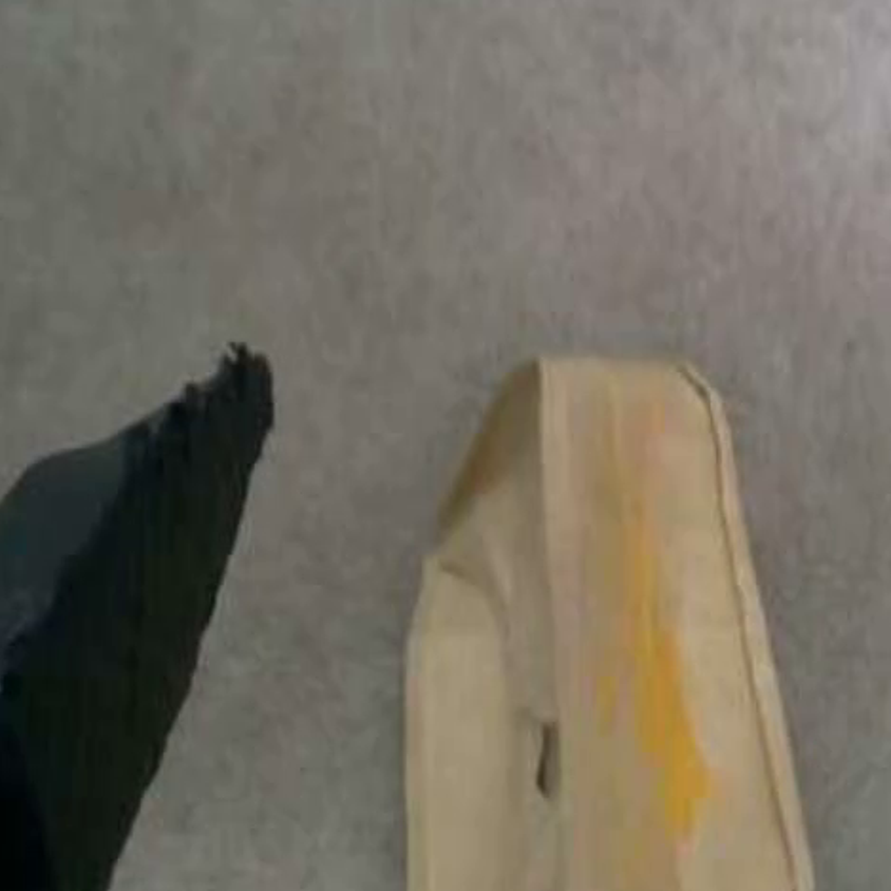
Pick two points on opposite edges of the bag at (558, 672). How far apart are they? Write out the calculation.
Actual size ≈ 11.6 cm
Edge pixels: (405, 672), (774, 672)
Size in pixels = 774 − 405 = 369 px
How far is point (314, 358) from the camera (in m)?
0.340
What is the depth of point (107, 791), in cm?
8.4
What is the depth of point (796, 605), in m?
0.315
